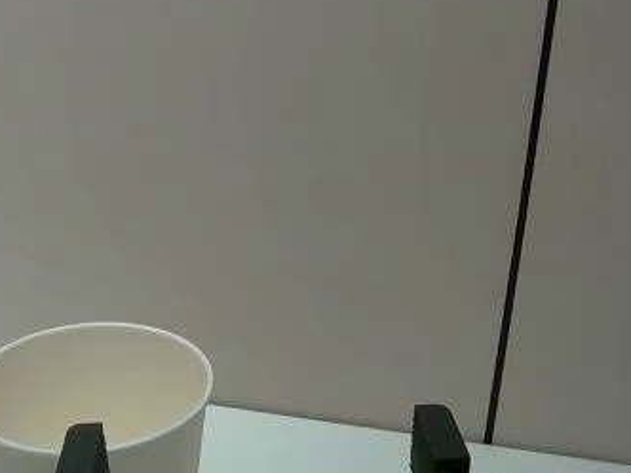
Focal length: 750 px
what depth is the spot at pixel x=593, y=348 at
Answer in centimeters. No need to be exact. Leave out the unit. -> 43
Work out whether the spot at pixel x=124, y=416 or the spot at pixel x=403, y=365 is the more distant one. -> spot at pixel x=403, y=365
Please tell me the depth of the spot at pixel x=449, y=194 as seen from the camera. Answer in centimeters. No need to be exact. Leave out the unit. -> 41
Distance of the spot at pixel x=152, y=71 from the lens (centimeters)? No need to be exact. Leave out the unit. -> 40
need distance the spot at pixel x=382, y=261 to the spot at pixel x=124, y=164
Answer in centimeters. No need to be exact. Leave out the unit. -> 16
The spot at pixel x=382, y=261 is how far from the camera (centimeters)? No need to be exact. Leave out the unit. -> 43
